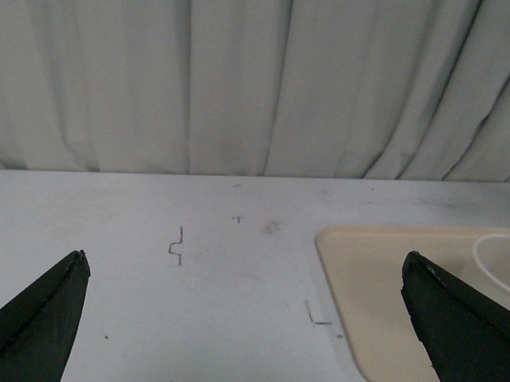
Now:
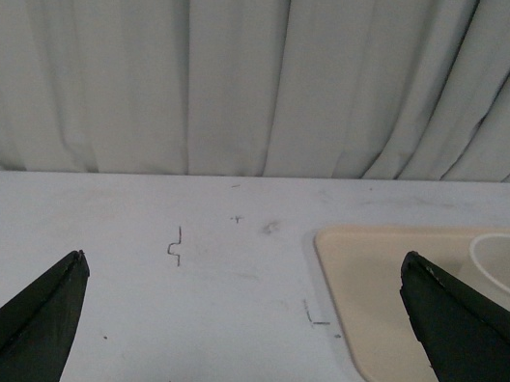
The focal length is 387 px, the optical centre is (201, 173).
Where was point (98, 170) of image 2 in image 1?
[99, 169]
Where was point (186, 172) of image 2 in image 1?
[188, 171]
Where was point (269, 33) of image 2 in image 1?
[271, 32]
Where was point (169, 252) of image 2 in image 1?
[170, 251]
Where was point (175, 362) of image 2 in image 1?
[176, 361]
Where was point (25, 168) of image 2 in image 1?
[26, 167]
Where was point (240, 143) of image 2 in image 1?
[242, 142]
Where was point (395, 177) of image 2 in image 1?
[397, 178]
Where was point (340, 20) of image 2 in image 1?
[342, 19]
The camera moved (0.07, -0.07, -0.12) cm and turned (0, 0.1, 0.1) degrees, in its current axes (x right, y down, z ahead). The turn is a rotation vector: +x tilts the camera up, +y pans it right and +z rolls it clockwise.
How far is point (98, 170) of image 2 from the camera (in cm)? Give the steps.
Match in image 1: (99, 169)
Lens distortion: small
With the camera's turn undone = (99, 169) rotated by (0, -0.1, -0.1) degrees = (98, 169)
Parallax in y = 169 - 170 = -1 px, too small to triangulate
Estimated depth ≈ 61.4 cm
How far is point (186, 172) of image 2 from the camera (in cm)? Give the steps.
Match in image 1: (188, 171)
Lens distortion: small
With the camera's turn undone = (188, 171) rotated by (0, -0.1, -0.1) degrees = (187, 171)
Parallax in x = 187 - 186 = 1 px, too small to triangulate
Estimated depth ≈ 61.0 cm
